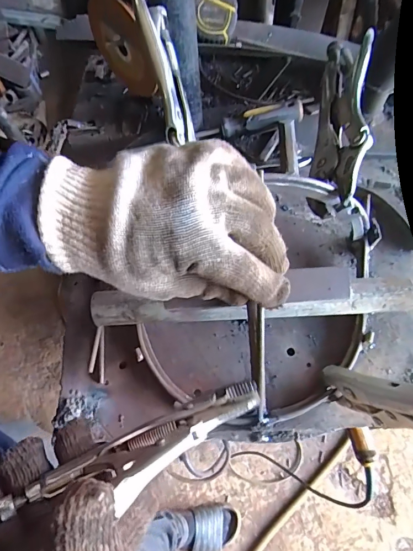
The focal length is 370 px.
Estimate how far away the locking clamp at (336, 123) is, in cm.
35.9
